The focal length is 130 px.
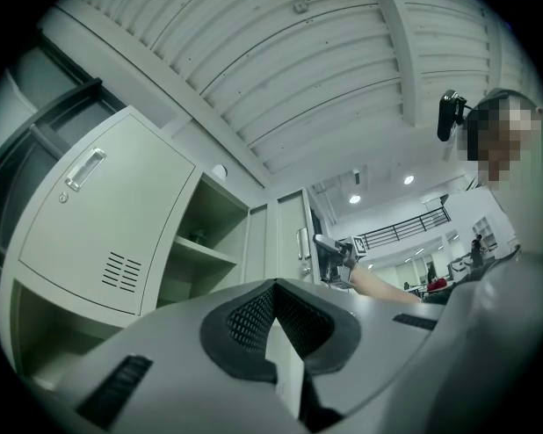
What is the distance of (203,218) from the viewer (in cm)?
61.9

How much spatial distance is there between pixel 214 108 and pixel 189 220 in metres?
1.198

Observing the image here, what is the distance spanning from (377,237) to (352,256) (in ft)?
22.105

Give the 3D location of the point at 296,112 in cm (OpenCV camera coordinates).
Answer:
(25.2, -104.3, 112.1)

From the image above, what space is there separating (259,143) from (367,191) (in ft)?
18.701

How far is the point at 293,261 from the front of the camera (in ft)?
1.247

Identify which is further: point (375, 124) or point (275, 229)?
point (375, 124)

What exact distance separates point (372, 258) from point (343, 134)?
5.996 meters

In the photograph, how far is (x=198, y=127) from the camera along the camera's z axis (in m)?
1.019

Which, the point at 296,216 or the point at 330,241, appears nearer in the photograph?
the point at 330,241

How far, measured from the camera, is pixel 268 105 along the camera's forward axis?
3.506 feet

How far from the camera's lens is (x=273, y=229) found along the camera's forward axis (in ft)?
1.540

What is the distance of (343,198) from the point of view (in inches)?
218.46

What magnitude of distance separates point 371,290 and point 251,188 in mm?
1428

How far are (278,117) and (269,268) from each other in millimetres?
1403

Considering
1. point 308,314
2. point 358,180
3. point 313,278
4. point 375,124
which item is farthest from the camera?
point 358,180

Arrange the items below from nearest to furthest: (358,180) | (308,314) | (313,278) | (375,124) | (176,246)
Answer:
(308,314)
(313,278)
(176,246)
(375,124)
(358,180)

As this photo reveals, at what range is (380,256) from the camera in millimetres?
4827

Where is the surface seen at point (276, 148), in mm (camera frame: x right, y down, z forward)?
(58, -810, 1475)

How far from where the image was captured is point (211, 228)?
0.683 meters

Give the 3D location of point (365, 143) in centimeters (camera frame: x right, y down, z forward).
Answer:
(106.6, -83.2, 120.8)

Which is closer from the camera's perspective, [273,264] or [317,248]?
[317,248]

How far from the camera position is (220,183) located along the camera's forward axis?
1.521ft
